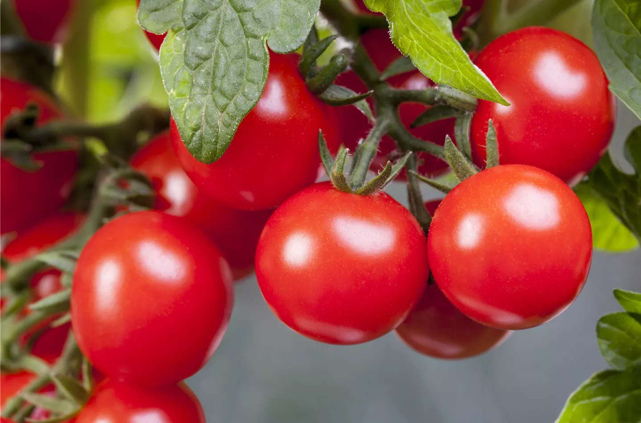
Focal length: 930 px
> how far away is the green calyx near 350,184 from the camera in this shot
A rough figure will do. Reply in plain English.
The distance from the camera to the green calyx near 350,184 is 6 inches.
> i need the depth for the green stem near 367,153
A rough figure will do. Reply in plain English.
In this image, the depth of the green stem near 367,153 is roughly 7 inches.
